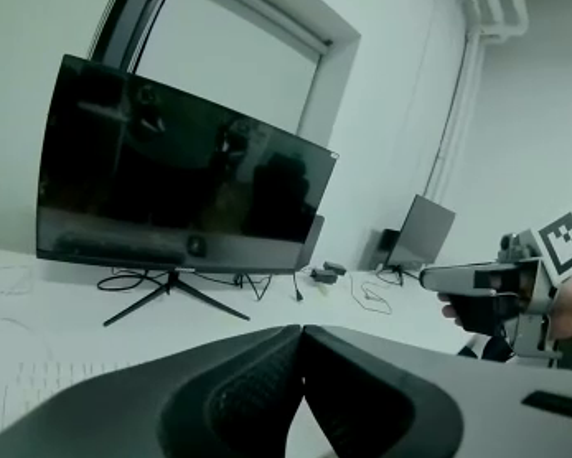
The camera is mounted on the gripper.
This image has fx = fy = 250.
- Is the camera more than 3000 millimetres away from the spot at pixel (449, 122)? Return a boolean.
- false
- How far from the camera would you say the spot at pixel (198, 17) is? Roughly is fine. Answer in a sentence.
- The camera is 653 millimetres from the spot at pixel (198, 17).
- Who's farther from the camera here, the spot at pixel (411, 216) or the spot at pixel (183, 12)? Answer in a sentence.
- That would be the spot at pixel (411, 216).
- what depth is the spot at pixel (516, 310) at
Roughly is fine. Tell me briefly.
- About 200 millimetres.
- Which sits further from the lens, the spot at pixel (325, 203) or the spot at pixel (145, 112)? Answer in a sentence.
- The more distant is the spot at pixel (325, 203).
